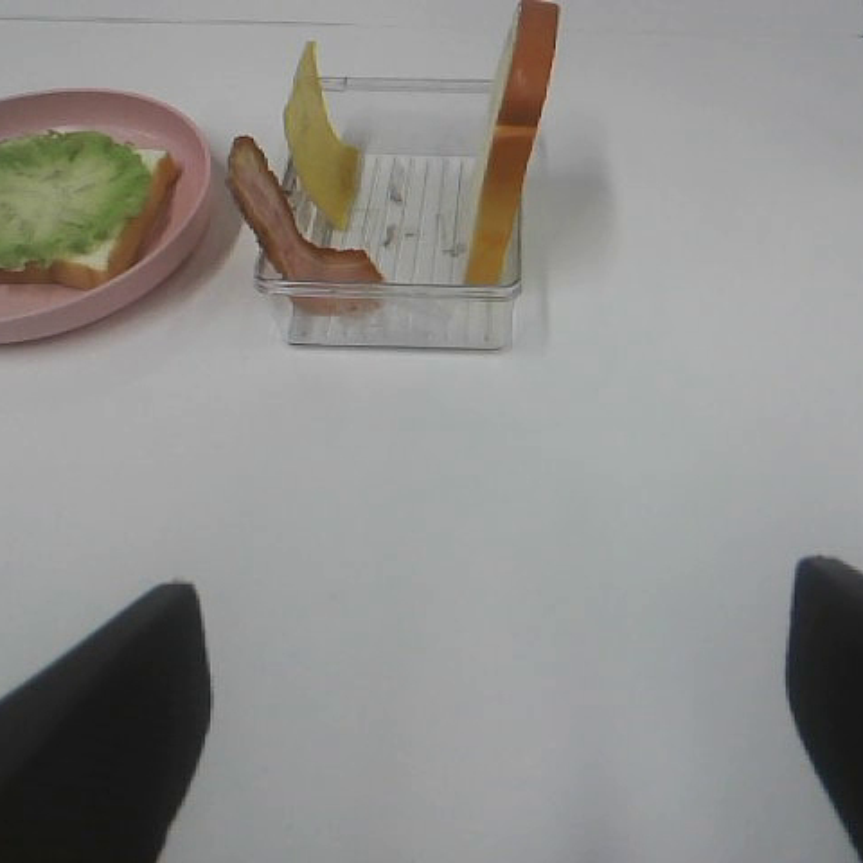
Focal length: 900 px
Q: What is the remaining forward travel for the fingers to reach the bacon at pixel column 306, row 261? A rough figure will do.
A: 355 mm
Q: In which lateral direction, left or right, does the bacon at pixel column 306, row 261 sit relative to the gripper?
A: left
